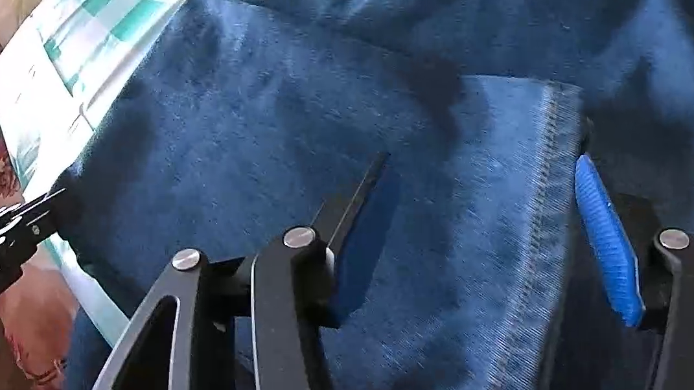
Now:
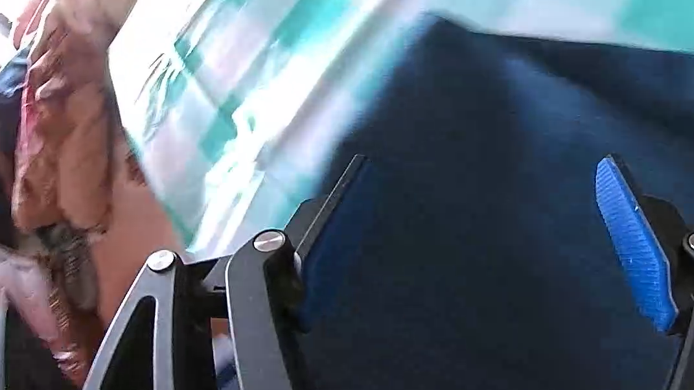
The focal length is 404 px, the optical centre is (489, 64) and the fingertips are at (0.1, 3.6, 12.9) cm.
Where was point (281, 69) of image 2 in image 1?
[110, 51]
